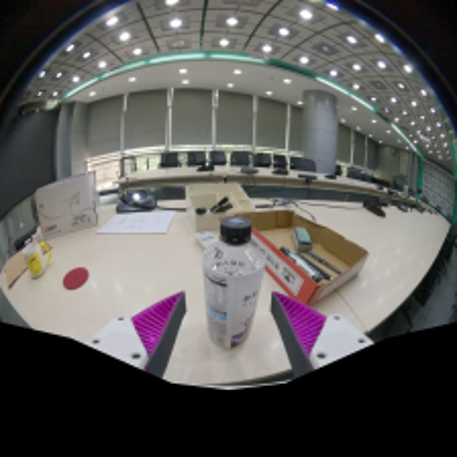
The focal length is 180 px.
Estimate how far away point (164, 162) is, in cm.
431.8
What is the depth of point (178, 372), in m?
0.173
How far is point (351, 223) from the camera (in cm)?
71.3
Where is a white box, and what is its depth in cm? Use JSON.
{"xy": [198, 196], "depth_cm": 64.6}
